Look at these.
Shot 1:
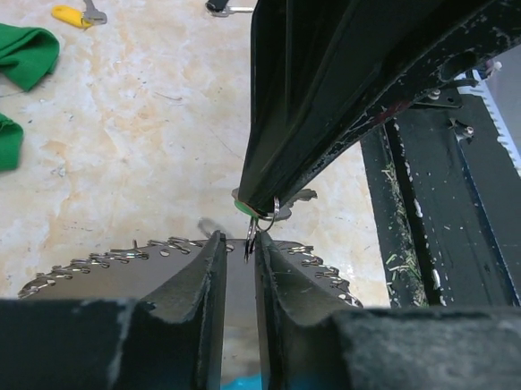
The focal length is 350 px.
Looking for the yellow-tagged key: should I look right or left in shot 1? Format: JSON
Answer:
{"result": "left"}
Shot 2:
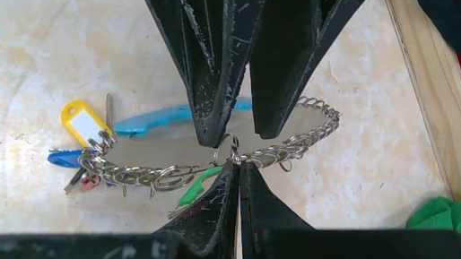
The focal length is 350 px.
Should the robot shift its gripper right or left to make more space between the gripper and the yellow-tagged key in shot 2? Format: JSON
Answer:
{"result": "right"}
